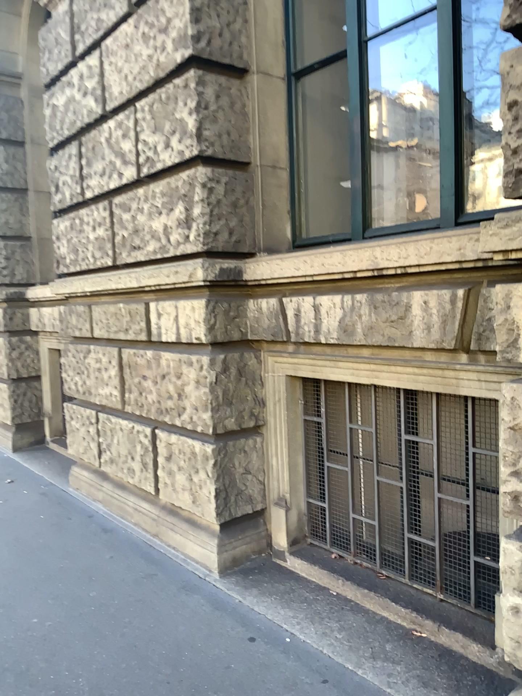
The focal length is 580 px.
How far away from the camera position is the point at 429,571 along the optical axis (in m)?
2.73

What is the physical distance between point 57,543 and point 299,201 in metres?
2.77

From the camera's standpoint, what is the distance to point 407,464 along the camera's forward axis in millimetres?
2783

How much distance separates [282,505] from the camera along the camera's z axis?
3.41 metres

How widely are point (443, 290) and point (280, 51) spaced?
6.28 feet

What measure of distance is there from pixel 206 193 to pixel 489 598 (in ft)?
7.99

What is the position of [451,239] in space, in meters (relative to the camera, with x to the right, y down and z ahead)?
(0.66, -0.35, 1.98)

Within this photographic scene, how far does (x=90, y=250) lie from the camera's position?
429 cm

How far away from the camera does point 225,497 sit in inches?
130

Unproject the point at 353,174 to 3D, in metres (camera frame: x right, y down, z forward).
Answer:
(0.49, -0.88, 3.04)

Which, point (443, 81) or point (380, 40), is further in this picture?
point (380, 40)

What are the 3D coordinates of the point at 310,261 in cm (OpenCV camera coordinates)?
(25, -40, 290)

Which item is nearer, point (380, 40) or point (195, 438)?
point (380, 40)

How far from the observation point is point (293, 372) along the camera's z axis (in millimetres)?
3092

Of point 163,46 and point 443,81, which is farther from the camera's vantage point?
point 163,46

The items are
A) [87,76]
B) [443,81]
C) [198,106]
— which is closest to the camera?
[443,81]

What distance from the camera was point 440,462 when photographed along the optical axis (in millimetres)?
2631

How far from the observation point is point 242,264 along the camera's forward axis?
324 centimetres

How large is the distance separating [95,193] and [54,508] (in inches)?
94.9

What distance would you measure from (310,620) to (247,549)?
0.73 metres

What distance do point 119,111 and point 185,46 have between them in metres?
0.77

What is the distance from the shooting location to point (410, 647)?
248cm

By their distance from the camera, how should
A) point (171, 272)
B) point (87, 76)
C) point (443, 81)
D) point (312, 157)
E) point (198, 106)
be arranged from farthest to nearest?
point (87, 76) > point (312, 157) > point (171, 272) > point (198, 106) > point (443, 81)
